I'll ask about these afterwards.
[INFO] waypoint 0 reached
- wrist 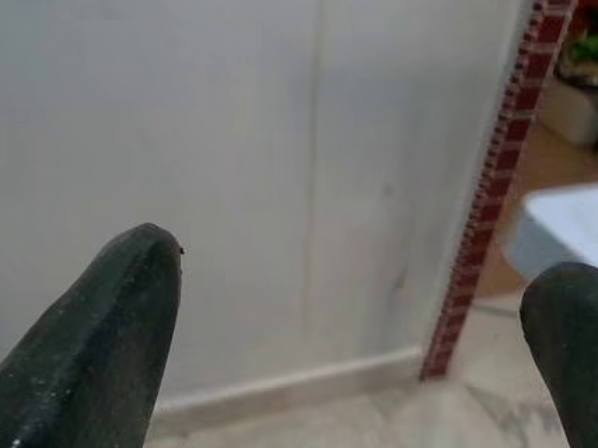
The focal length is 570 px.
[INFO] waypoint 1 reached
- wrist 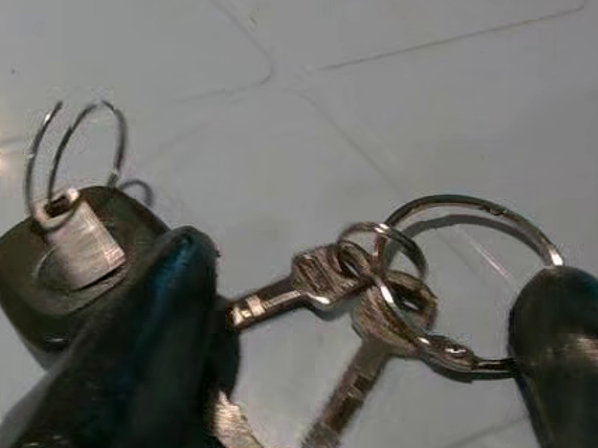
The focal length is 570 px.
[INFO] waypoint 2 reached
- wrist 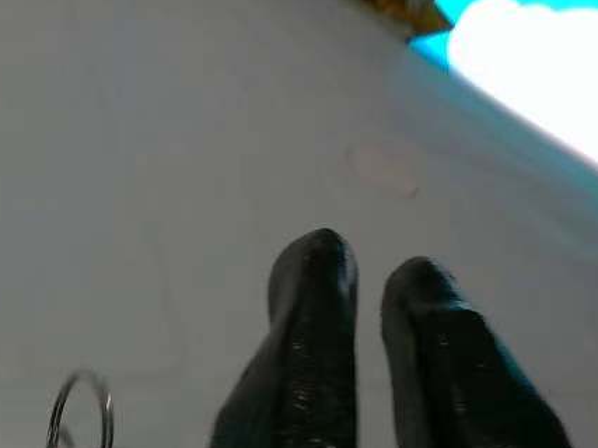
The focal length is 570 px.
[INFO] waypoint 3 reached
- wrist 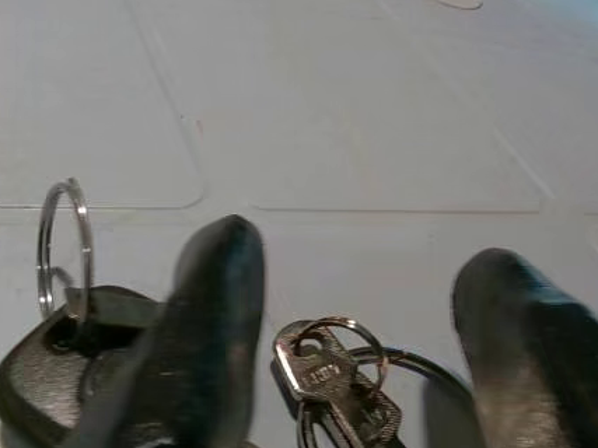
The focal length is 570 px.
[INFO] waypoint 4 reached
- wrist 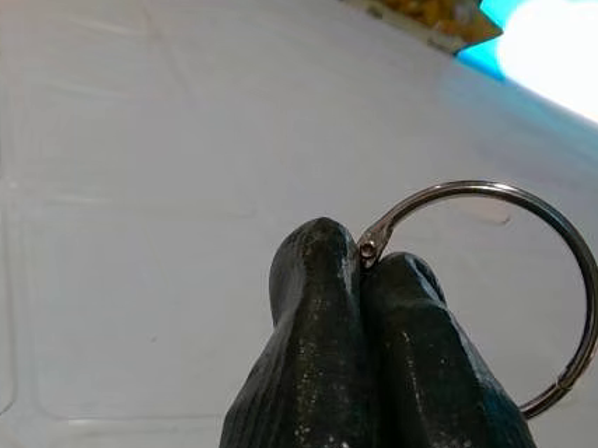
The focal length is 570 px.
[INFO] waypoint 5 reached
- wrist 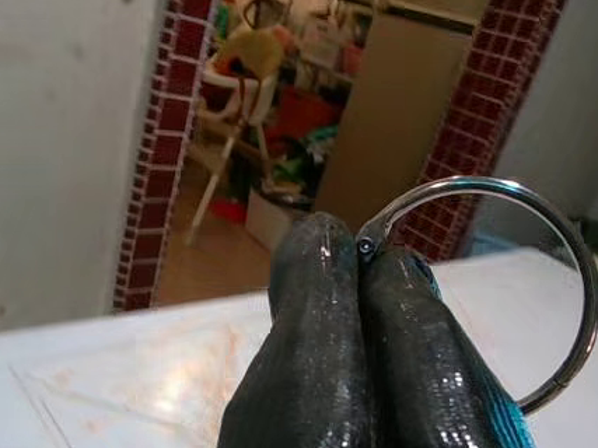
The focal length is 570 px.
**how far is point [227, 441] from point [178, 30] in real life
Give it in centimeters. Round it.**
approximately 81 centimeters

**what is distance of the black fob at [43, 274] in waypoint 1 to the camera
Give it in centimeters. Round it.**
approximately 11 centimeters

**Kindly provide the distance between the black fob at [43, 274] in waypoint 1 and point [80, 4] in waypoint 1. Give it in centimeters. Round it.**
approximately 13 centimeters

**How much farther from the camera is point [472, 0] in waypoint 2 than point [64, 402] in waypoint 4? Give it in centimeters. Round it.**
62 centimeters

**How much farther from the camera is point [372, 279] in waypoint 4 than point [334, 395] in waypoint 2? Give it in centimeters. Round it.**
3 centimeters

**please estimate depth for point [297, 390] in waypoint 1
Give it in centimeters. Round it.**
approximately 10 centimeters

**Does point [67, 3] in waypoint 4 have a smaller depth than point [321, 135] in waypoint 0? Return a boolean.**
true

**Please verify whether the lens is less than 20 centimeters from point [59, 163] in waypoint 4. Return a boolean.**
false

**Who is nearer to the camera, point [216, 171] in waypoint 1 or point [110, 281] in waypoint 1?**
point [110, 281] in waypoint 1

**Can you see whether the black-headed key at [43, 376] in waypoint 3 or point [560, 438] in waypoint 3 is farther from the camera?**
the black-headed key at [43, 376] in waypoint 3

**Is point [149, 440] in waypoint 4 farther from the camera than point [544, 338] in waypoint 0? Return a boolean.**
true

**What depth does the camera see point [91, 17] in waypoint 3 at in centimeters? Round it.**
approximately 18 centimeters

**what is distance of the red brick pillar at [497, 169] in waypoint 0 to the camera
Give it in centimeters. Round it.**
approximately 89 centimeters

